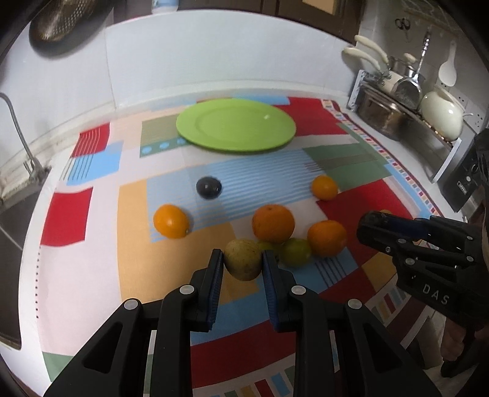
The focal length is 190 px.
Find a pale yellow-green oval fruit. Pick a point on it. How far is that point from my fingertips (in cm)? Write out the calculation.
Where the fingertips would meet: pixel (242, 256), depth ≈ 13.1 cm
Pale yellow-green oval fruit: pixel (241, 253), depth ≈ 10.7 cm
Ahead = object depth - fingertip depth = 10.7 - 13.1 = -2.4 cm
Right of the fingertips ≈ 0.0 cm
Down from the fingertips ≈ -0.8 cm
Distance = √(ahead² + right² + down²) = √((-2.4)² + 0.0² + (-0.8)²) = 2.5 cm
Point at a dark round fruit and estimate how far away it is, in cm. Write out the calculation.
Position in the image: (209, 188)
Edge pixels: (196, 187), (221, 187)
Apparent size = 221 - 196 = 25 px
Real size ≈ 2.8 cm
Distance = focal length · real size / apparent size = 190 · 2.8 / 25 = 21.3 cm
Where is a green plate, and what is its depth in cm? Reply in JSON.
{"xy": [221, 124], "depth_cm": 32.5}
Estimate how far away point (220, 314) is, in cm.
13.9
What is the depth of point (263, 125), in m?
0.334
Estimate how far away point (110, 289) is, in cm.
13.6
